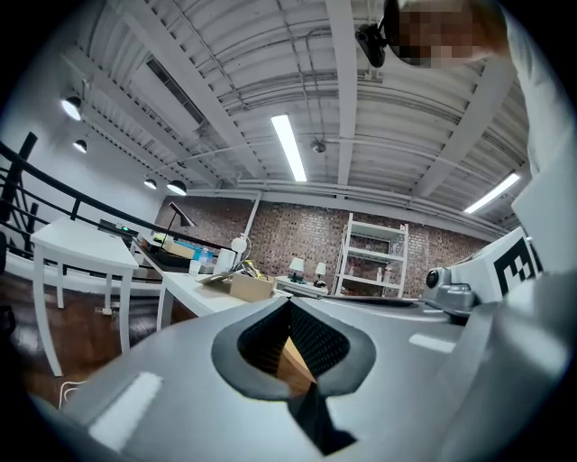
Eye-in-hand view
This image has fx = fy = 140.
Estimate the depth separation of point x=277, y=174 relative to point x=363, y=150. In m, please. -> 1.37
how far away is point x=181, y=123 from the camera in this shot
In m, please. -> 1.56
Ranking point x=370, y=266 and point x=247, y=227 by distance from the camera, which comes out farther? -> point x=247, y=227
